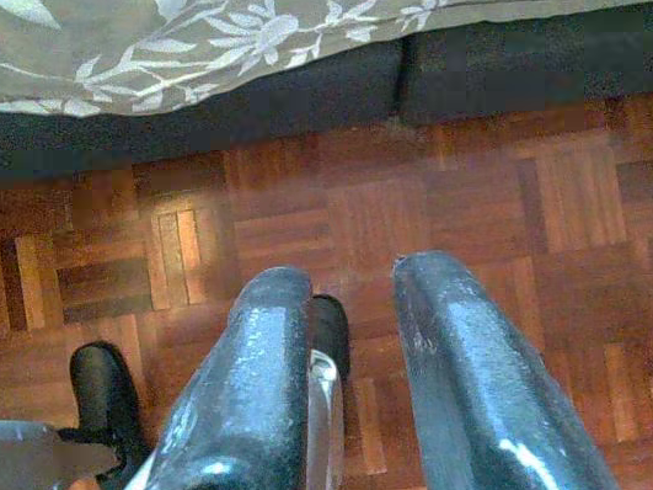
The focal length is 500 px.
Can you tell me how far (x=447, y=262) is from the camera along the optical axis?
86 millimetres

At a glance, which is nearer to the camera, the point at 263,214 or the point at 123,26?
the point at 123,26

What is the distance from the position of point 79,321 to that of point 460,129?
23.67 inches

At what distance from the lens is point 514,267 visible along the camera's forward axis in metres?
0.677

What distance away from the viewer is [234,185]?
0.690 m

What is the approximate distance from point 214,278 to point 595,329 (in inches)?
21.14

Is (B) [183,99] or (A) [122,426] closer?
(B) [183,99]

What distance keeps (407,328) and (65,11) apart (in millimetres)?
330

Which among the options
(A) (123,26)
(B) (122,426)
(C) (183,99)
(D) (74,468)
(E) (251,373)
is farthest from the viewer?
(B) (122,426)

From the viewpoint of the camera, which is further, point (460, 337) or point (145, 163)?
point (145, 163)

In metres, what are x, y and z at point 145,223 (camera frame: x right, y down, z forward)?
(-0.251, -0.029, 0.695)

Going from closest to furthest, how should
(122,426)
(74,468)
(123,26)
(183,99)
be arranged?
(123,26) → (183,99) → (74,468) → (122,426)

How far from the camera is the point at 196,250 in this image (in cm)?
70.0

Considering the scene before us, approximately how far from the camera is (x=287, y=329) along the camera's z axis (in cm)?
7.0

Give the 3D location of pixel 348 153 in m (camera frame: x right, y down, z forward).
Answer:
(0.031, -0.124, 0.673)

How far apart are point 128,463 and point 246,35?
21.92 inches

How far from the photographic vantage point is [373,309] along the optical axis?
0.678 meters

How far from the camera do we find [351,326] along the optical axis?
2.257ft

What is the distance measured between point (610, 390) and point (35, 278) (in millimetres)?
832

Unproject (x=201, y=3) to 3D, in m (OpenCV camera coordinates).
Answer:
(-0.082, -0.158, 0.324)

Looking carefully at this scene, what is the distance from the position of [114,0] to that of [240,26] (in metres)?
0.082

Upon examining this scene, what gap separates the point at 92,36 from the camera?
1.118ft

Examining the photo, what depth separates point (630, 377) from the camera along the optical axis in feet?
2.164
